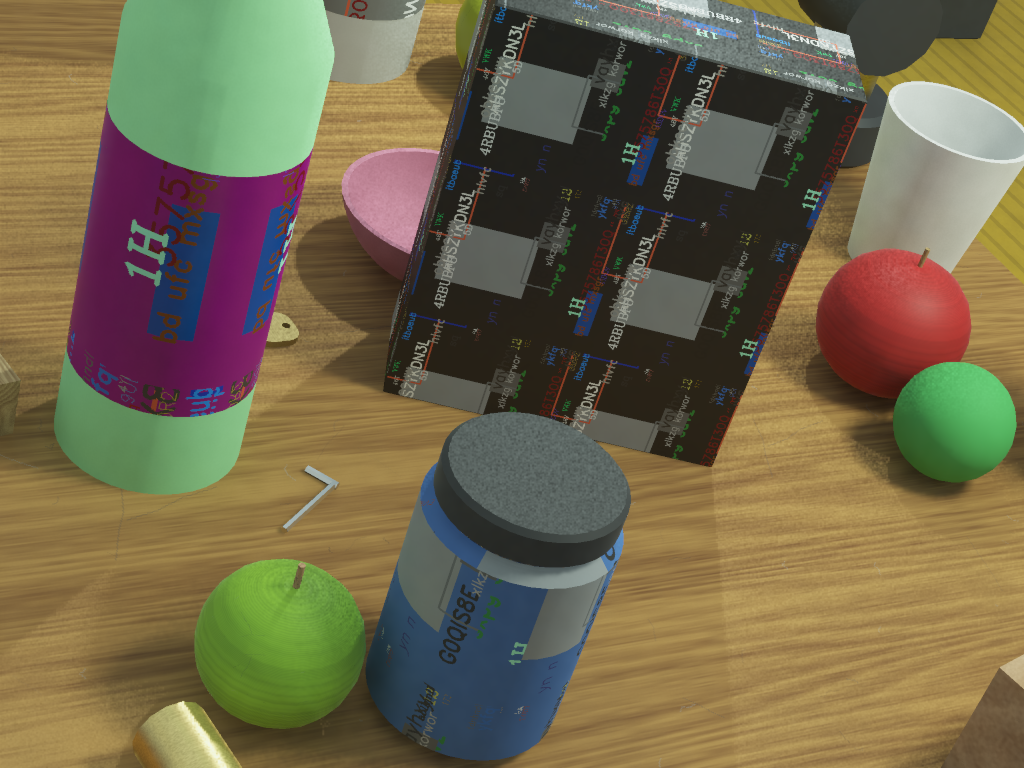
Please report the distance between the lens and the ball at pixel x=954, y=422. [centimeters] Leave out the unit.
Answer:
88.5
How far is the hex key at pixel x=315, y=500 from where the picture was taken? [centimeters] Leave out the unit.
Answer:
78.5
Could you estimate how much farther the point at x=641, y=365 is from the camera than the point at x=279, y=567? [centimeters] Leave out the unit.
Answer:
17.5
